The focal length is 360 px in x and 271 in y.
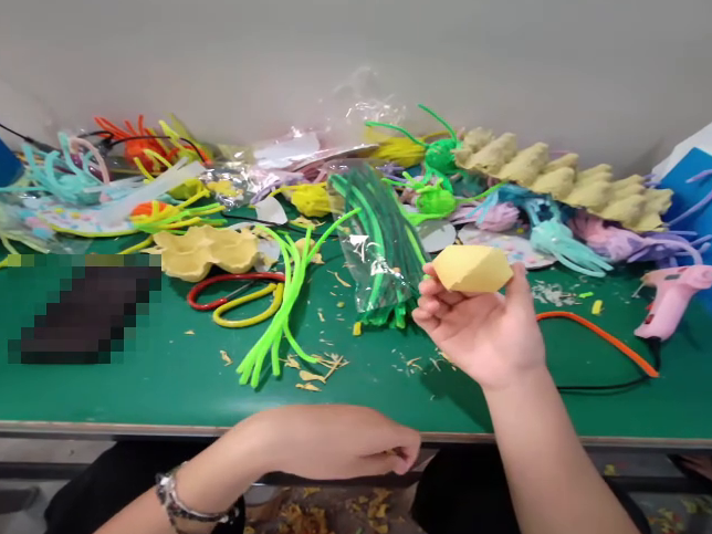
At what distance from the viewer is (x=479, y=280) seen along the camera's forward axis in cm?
21.9

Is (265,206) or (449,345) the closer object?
(449,345)

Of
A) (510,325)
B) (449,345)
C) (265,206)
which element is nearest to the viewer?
(510,325)

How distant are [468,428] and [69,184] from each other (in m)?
0.616

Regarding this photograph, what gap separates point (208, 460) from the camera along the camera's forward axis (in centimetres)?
17.8

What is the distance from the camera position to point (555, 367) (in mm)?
347

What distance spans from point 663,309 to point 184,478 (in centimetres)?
47.4

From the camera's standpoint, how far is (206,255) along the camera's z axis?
412 millimetres

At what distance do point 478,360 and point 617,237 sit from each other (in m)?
0.350

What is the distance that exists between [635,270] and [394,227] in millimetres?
349

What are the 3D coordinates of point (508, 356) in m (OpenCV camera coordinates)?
(0.103, 0.080, 0.232)

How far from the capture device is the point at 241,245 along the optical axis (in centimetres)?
43.3

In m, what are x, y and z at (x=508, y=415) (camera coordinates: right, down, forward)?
(0.109, 0.139, 0.236)

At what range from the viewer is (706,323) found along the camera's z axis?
16.15 inches

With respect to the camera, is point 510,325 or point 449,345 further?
point 449,345

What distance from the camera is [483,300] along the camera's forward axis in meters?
0.262

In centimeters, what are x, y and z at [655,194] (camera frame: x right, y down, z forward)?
(39.4, -12.2, 49.9)

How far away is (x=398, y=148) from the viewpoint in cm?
59.6

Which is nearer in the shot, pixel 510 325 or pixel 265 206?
pixel 510 325

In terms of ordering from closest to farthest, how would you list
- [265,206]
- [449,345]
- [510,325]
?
[510,325] → [449,345] → [265,206]

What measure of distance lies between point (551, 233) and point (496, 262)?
0.311m

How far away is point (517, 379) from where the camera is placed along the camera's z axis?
0.760 ft

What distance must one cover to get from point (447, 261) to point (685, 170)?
1.658 ft
